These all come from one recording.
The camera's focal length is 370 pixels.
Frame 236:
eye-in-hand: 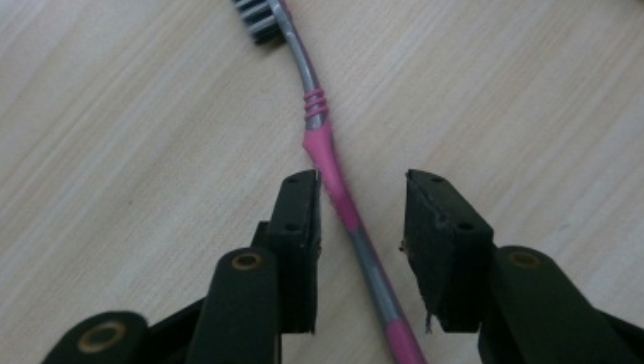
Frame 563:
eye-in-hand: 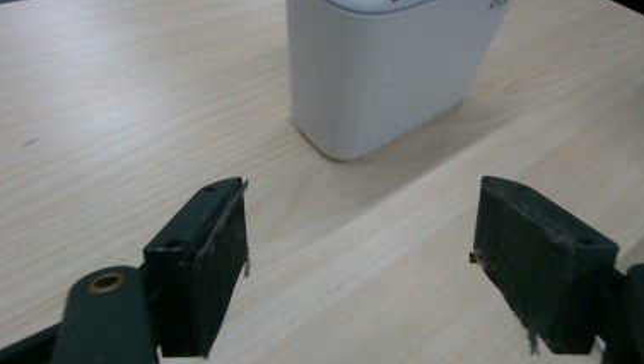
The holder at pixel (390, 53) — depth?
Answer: 189 mm
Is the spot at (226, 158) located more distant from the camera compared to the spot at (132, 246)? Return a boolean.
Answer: true
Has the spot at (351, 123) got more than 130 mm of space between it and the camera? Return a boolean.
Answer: true
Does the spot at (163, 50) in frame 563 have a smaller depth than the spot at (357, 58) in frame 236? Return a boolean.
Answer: false
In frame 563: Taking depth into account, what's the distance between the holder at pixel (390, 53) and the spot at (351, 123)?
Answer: 53 mm
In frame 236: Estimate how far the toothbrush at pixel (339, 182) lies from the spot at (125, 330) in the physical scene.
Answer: 87 mm
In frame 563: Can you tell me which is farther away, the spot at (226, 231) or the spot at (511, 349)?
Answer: the spot at (511, 349)
